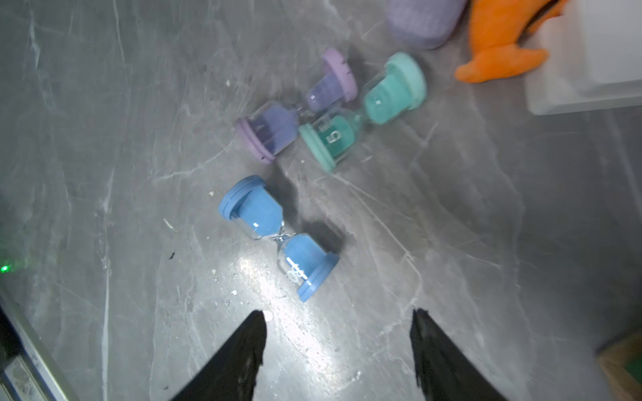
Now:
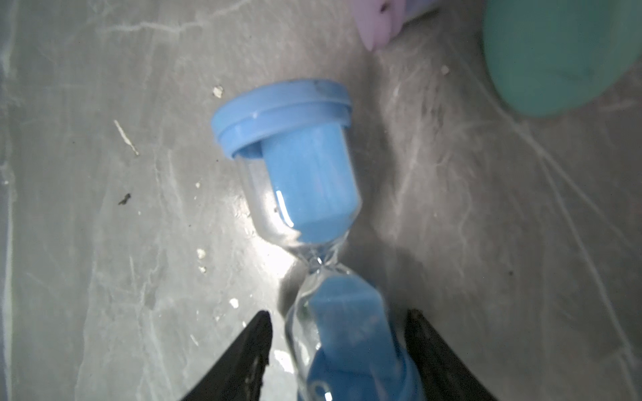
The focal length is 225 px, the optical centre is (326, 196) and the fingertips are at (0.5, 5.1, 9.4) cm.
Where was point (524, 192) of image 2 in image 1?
[345, 200]
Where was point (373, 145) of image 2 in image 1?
[283, 197]
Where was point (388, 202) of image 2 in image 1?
[295, 219]
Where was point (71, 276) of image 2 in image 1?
[144, 308]
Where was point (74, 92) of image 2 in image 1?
[142, 211]
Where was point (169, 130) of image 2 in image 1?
[191, 216]
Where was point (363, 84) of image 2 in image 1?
[273, 174]
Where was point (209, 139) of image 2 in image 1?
[211, 214]
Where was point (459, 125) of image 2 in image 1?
[314, 180]
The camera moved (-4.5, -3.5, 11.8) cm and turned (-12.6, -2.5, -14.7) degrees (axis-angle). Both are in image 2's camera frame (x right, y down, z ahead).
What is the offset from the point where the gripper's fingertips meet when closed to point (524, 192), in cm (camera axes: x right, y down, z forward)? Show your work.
Same point in image 1: (345, 200)
Lens distortion: small
Corrected for the turn = (345, 200) rotated by (12.6, 2.5, 14.7) degrees = (360, 156)
Disparity in x = 360 - 524 = -164 px
Pixels from centre = 360 - 326 = 34 px
Depth = (focal length * move right - pixels from centre * move ahead) / disparity = (225 * (-4.5) - 34 * 11.8) / (-164) = (-1012.5 - 401.2) / (-164) = -1413.7 / (-164) = 8.6 cm
Right of the camera = (x - centre x) * depth / focal length = (524 - 326) * 8.6 / 225 = 7.6 cm
Down from the camera = (y - centre y) * depth / focal length = (192 - 196) * 8.6 / 225 = -0.2 cm
From the fingertips = (right, down, depth) - fingertips = (7.6, -0.2, 8.6) - (0.5, 5.1, 9.4) = (7.1, -5.3, -0.8) cm
Between the fingers? no
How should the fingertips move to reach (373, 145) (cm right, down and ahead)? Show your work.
Same point in image 1: (283, 197)
Lens distortion: small
Corrected for the turn = (283, 197) rotated by (12.6, 2.5, 14.7) degrees = (300, 137)
Disparity in x = 300 - 373 = -73 px
Pixels from centre = 300 - 326 = -26 px
Depth = (focal length * move right - pixels from centre * move ahead) / disparity = (225 * (-4.5) - (-26) * 11.8) / (-73) = (-1012.5 - (-306.8)) / (-73) = -705.7 / (-73) = 9.7 cm
Right of the camera: about 2.0 cm
Down from the camera: about -2.0 cm
From the fingertips = (right, down, depth) - fingertips = (2.0, -2.0, 9.7) - (0.5, 5.1, 9.4) = (1.5, -7.1, 0.3) cm
Between the fingers? no
